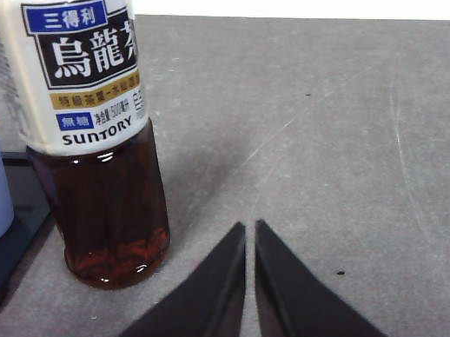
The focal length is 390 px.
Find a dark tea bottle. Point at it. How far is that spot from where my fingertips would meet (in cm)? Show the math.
Where the fingertips would meet: at (251, 234), depth ≈ 12.3 cm
Dark tea bottle: at (51, 4), depth ≈ 14.6 cm
Ahead = object depth - fingertip depth = 14.6 - 12.3 = 2.3 cm
Right of the fingertips ≈ -7.4 cm
Down from the fingertips ≈ -8.0 cm
Straight-line distance = √(ahead² + right² + down²) = √(2.3² + (-7.4)² + (-8.0)²) = 11.1 cm
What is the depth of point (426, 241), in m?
0.270
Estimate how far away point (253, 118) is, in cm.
40.0
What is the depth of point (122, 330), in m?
0.214
